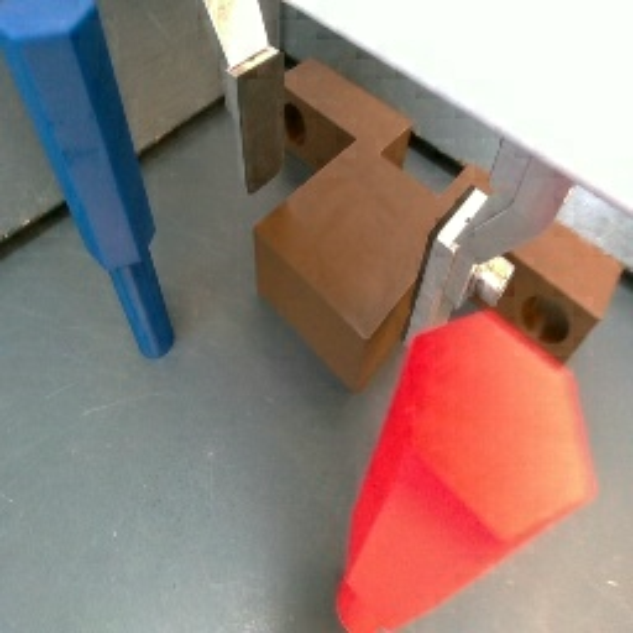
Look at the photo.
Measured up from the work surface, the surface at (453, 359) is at 100 millimeters.
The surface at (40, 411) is 0 millimeters above the work surface.
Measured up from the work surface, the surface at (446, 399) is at 100 millimeters.
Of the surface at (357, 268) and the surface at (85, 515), the surface at (357, 268) is higher.
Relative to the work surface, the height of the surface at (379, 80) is 17 millimeters.
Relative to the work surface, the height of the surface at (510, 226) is 74 millimeters.
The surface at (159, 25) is 38 millimeters above the work surface.
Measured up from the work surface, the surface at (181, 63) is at 24 millimeters.
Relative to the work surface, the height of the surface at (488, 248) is 67 millimeters.
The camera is 139 millimeters above the work surface.
